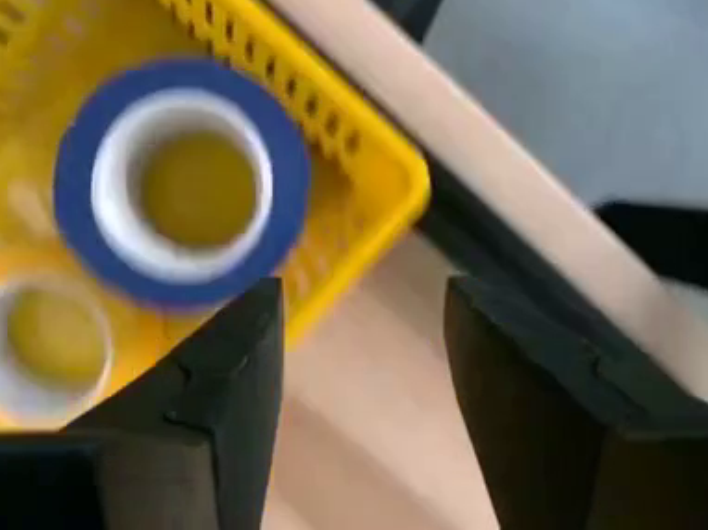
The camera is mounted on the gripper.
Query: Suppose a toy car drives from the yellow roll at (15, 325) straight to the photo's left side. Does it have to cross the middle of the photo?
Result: No.
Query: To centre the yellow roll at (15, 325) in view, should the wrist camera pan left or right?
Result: Left.
